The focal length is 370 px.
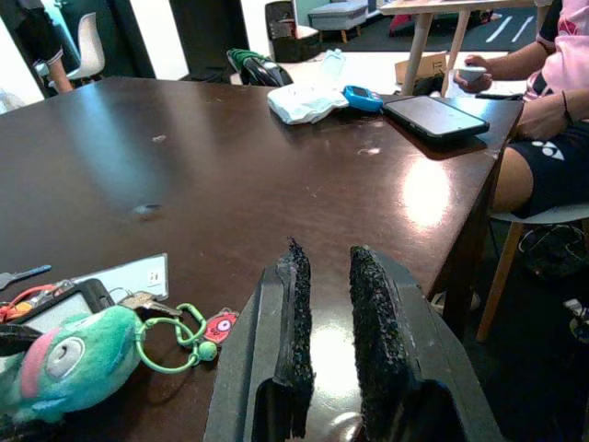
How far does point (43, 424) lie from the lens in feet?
0.654

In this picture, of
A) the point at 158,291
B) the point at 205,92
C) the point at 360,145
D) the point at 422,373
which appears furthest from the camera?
the point at 205,92

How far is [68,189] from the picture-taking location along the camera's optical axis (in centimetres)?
48.1

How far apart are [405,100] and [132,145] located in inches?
16.52

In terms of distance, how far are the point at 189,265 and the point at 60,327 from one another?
112 millimetres

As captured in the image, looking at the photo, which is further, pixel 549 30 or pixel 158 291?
pixel 549 30

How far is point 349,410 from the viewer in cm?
19.7

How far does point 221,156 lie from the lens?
0.501 m

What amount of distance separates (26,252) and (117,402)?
0.234 m

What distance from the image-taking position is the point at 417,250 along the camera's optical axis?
11.52 inches

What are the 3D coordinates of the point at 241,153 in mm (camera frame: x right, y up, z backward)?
(-69, 81, -501)

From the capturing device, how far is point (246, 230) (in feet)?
1.153

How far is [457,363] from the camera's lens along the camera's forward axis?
0.230 ft

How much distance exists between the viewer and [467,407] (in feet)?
0.204

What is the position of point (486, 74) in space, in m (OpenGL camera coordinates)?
(0.465, 0.336, -0.896)

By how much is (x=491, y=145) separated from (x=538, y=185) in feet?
1.206

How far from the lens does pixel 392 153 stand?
0.437 m

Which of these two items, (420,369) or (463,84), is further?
(463,84)

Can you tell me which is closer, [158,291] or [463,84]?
[158,291]

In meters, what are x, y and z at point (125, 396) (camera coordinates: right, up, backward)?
(-0.100, -0.109, -0.221)

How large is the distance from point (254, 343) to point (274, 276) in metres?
0.020

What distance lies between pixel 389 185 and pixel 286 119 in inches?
8.86

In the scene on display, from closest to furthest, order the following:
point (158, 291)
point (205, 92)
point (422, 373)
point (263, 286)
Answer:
point (422, 373), point (263, 286), point (158, 291), point (205, 92)
